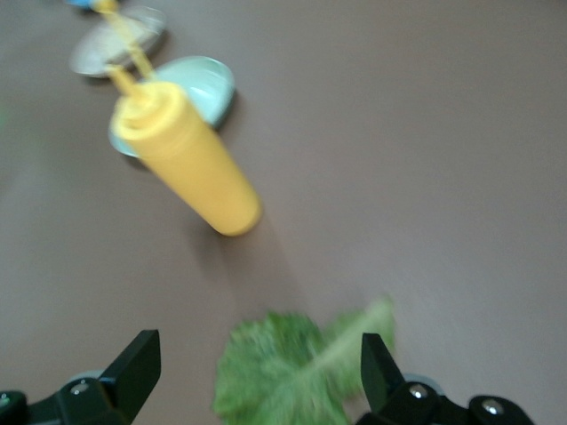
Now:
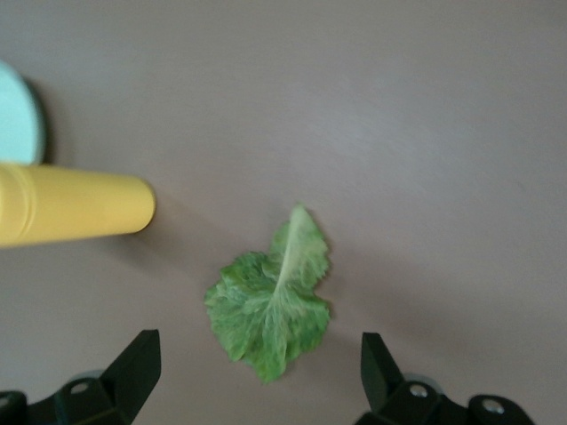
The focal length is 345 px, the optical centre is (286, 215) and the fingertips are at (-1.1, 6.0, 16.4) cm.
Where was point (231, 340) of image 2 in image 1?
[227, 387]
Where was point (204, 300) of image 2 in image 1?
[233, 330]
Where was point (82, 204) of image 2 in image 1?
[213, 172]
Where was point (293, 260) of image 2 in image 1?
[346, 350]
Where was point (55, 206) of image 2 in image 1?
[197, 157]
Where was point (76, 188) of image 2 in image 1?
[219, 159]
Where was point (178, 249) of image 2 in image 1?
[244, 271]
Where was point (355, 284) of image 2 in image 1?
out of view
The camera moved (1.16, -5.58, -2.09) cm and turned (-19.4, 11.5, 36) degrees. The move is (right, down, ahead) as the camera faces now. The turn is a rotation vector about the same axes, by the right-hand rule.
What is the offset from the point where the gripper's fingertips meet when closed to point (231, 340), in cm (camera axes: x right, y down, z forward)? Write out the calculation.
In image 1: (227, 387)
Lens distortion: small
With the camera's turn undone = (227, 387) rotated by (19.4, -11.5, -36) degrees = (239, 288)
Parallax in y = 288 - 340 = -52 px
Pixels from centre = 288 - 215 = 73 px
Depth = (focal length × move down - pixels from centre × move ahead) / parallax = (345 × (-5.58) - 73 × (-2.09)) / (-52) = (-1925.1 - (-152.57)) / (-52) = -1772.53 / (-52) = 34.1 cm
Right of the camera = (x - centre x) × depth / focal length = (231 - 286) × 34.1 / 345 = -5.4 cm
Down from the camera = (y - centre y) × depth / focal length = (340 - 215) × 34.1 / 345 = 12.4 cm
From the fingertips = (right, down, depth) - fingertips = (-5.4, 12.4, 34.1) - (-1.1, 6.0, 16.4) = (-4.3, 6.4, 17.7) cm
Between the fingers? no
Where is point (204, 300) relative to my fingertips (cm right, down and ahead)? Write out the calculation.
In image 1: (233, 330)
Lens distortion: small
With the camera's turn undone = (233, 330) rotated by (19.4, -11.5, -36) degrees = (211, 247)
Parallax in y = 247 - 300 = -53 px
Pixels from centre = 247 - 215 = 32 px
Depth = (focal length × move down - pixels from centre × move ahead) / parallax = (345 × (-5.58) - 32 × (-2.09)) / (-53) = (-1925.1 - (-66.88)) / (-53) = -1858.22 / (-53) = 35.1 cm
Right of the camera = (x - centre x) × depth / focal length = (204 - 286) × 35.1 / 345 = -8.3 cm
Down from the camera = (y - centre y) × depth / focal length = (300 - 215) × 35.1 / 345 = 8.6 cm
From the fingertips = (right, down, depth) - fingertips = (-8.3, 8.6, 35.1) - (-1.1, 6.0, 16.4) = (-7.2, 2.6, 18.7) cm
Between the fingers? no
